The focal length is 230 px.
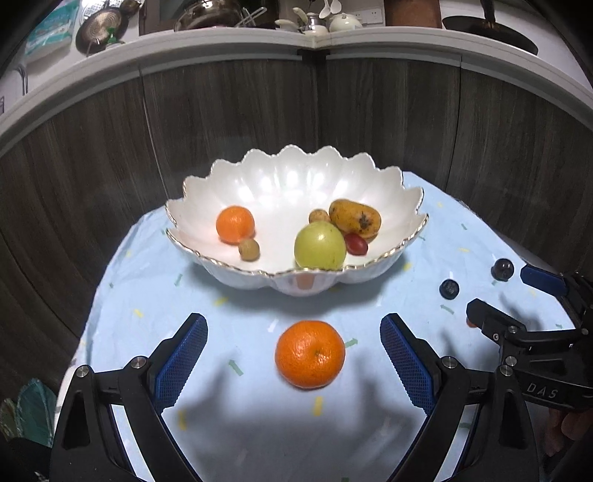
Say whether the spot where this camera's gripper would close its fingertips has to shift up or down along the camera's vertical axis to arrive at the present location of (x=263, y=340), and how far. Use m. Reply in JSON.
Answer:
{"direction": "down", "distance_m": 0.035}

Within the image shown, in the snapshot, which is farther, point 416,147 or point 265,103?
point 265,103

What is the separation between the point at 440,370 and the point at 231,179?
327 millimetres

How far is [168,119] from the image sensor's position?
1.089 ft

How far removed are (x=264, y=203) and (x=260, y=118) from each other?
281mm

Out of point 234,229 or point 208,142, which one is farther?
point 208,142

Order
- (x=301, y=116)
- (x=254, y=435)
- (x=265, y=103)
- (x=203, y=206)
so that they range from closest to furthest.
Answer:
(x=254, y=435)
(x=203, y=206)
(x=265, y=103)
(x=301, y=116)

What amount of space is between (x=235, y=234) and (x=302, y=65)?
0.517 m

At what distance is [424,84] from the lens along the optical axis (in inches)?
12.12

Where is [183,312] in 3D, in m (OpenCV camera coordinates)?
(-0.104, 0.056, 0.191)

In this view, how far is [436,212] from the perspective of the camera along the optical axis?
0.985 feet

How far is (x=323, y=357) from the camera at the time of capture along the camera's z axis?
0.416 feet

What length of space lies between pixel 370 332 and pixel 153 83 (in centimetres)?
50.0

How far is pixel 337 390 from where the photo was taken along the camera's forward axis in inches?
5.35

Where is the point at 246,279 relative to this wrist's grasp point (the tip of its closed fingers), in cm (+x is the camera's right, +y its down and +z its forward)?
(-3.2, -1.6, 2.3)

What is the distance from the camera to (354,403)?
127mm

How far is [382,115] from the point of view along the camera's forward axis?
0.426 meters

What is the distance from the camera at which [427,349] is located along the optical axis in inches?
2.92

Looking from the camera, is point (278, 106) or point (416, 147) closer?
point (416, 147)

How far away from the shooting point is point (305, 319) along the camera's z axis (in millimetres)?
186

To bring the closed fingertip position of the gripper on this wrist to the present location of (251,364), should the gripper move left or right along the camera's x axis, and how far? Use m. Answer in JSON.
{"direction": "left", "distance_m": 0.031}

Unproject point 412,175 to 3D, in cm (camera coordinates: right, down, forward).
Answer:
(24.3, -15.7, 40.4)

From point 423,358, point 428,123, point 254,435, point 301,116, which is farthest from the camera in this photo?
point 301,116

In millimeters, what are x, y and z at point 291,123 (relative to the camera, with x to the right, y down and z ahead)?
(-7, -334, 525)

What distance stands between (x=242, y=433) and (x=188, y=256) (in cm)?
14.4

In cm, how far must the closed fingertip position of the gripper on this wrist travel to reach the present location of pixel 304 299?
7.3

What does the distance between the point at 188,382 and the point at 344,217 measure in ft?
0.702
